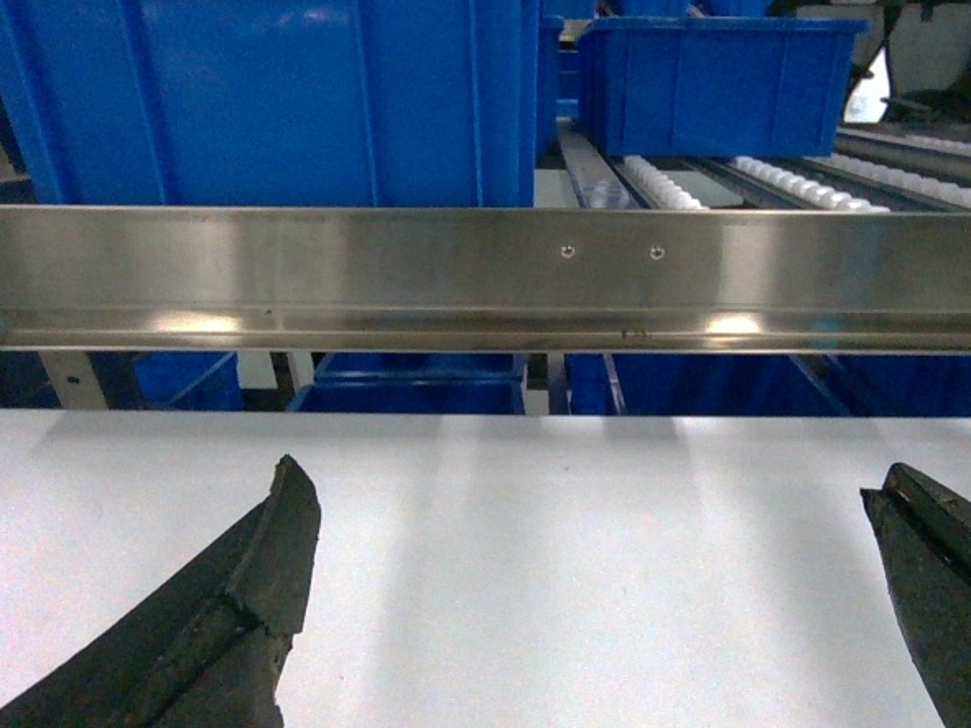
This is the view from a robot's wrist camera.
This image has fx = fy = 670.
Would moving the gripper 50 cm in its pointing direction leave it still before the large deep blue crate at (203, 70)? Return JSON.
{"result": false}
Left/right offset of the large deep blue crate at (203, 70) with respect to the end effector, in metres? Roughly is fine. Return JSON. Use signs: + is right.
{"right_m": -0.21}
